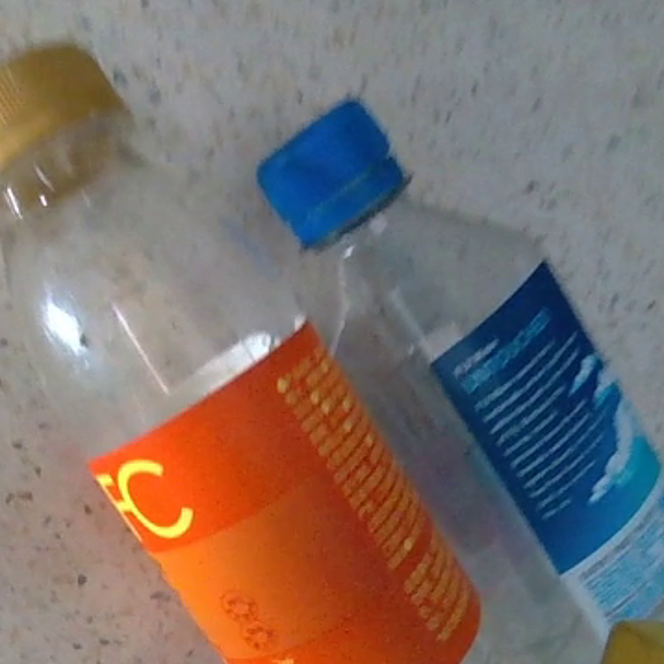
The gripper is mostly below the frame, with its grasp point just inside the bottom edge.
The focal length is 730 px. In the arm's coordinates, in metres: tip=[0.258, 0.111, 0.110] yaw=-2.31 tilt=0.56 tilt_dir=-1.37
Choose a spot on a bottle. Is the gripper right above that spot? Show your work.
Bottle: at (230, 442)
Going straight down, the gripper lands at: (159, 563)
Offset right in the picture ≈ 0.010 m
Offset up in the picture ≈ 0.024 m
Picture right, in the arm's axes = (cos(yaw), sin(yaw)) = (cos(-2.31), sin(-2.31)) = (-0.674, -0.739)
Picture up, in the arm's axes = (-sin(yaw), cos(yaw)) = (0.739, -0.674)
Move = offset right · picture right + offset up · picture up = 0.010 · (-0.674, -0.739) + 0.024 · (0.739, -0.674) = (0.011, -0.024) m
Goal = tip + move = (0.258, 0.111) + (0.011, -0.024) = (0.269, 0.087) m
Distance to move = √(0.011² + (-0.024)²) = 0.026 m
Lined up (within 0.02 m)? 0.026 ≥ 0.02, so no
